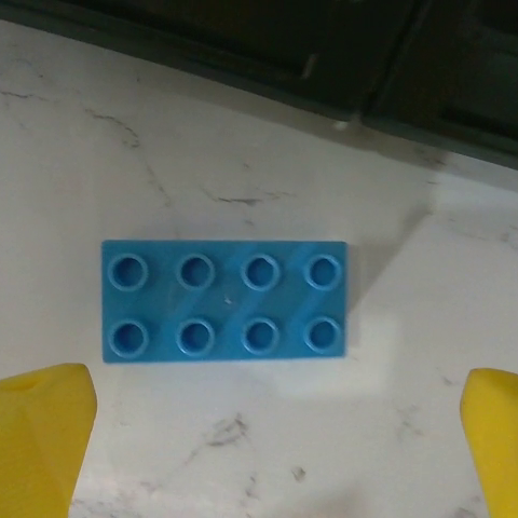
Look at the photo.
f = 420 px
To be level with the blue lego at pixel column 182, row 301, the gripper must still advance 1.7 centimetres.
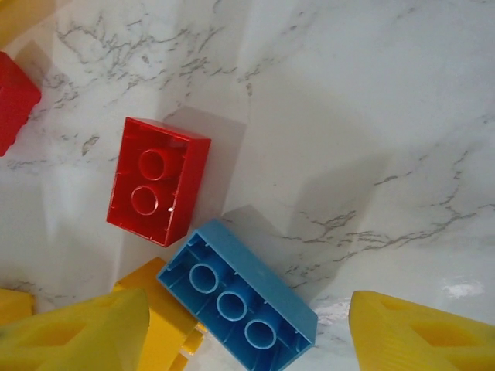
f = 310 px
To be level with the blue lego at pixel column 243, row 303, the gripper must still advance 2.8 centimetres.
